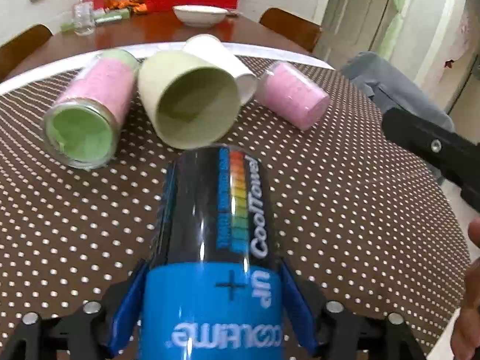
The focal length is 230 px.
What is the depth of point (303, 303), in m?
0.075
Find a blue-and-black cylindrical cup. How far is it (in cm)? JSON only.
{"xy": [212, 294], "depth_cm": 7.3}
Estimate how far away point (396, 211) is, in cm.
19.5
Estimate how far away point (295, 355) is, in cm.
11.6
